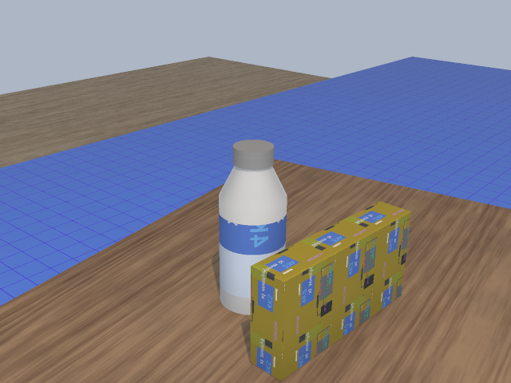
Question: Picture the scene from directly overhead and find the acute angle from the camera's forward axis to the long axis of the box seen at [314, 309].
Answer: 43 deg

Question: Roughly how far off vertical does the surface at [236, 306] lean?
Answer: 0 deg

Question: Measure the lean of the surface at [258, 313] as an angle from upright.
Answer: 0 deg

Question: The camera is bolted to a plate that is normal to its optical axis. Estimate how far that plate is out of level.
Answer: 68 deg

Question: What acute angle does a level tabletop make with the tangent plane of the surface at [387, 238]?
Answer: 90 deg

